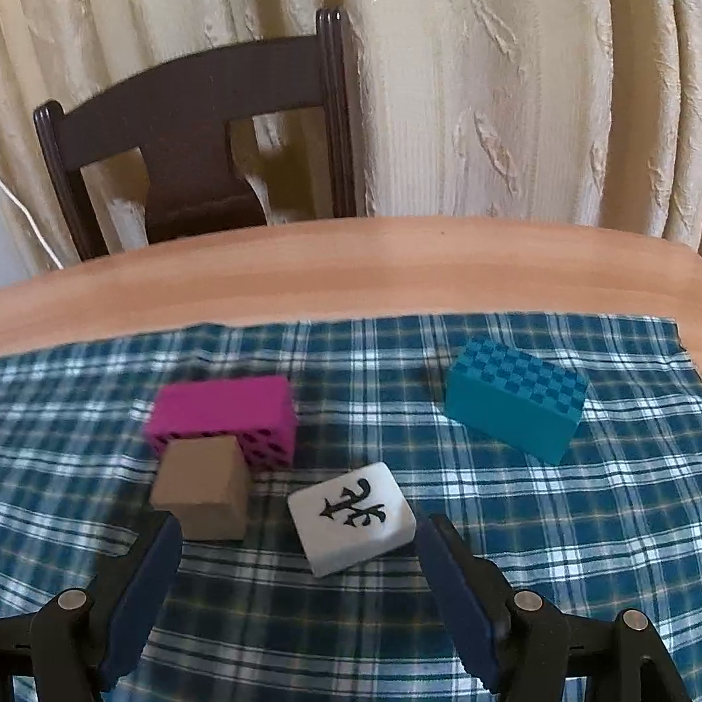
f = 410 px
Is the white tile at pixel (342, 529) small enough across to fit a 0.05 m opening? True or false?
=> True.
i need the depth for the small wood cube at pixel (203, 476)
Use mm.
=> 141 mm.
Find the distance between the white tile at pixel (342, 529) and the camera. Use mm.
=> 130 mm.
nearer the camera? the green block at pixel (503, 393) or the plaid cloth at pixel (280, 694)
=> The plaid cloth.
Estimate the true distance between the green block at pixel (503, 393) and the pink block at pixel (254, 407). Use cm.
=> 10.0 cm.
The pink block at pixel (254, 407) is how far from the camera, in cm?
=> 16.0 cm.
